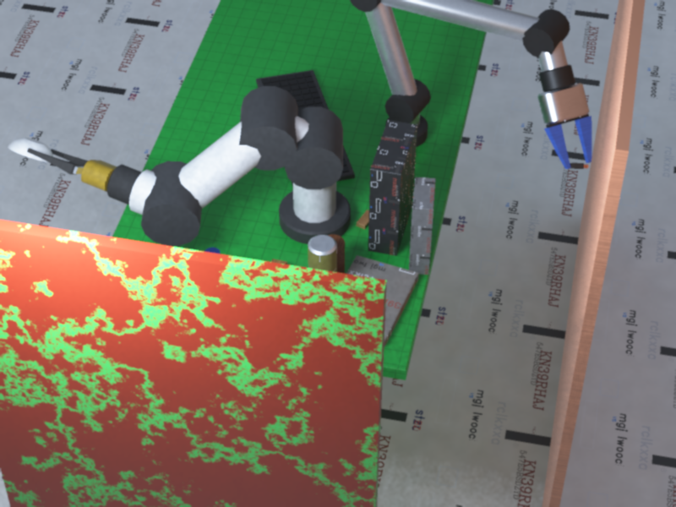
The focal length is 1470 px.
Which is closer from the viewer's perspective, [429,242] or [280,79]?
[429,242]

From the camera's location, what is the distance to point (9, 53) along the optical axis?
15.385 feet

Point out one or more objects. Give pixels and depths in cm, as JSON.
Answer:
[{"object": "box", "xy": [422, 225], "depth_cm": 274.1}]

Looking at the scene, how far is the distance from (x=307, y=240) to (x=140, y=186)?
14.13 inches

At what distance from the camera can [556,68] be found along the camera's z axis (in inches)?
112.82

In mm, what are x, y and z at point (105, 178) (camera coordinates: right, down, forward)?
(-433, -139, 2730)

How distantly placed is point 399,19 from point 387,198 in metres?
0.79

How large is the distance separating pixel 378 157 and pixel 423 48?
666 mm

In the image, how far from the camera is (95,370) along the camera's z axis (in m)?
2.26

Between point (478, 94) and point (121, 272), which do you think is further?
point (478, 94)

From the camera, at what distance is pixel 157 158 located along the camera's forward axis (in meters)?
3.07

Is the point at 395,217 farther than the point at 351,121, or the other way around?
the point at 351,121

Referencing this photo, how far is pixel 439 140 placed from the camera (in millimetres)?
3113

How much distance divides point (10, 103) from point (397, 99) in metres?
1.88

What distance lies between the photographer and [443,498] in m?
3.49

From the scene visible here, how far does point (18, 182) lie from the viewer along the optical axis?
13.973 feet

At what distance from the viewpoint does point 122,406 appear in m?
2.31

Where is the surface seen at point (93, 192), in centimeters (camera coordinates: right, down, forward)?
(-70.6, -17.7, 423.3)
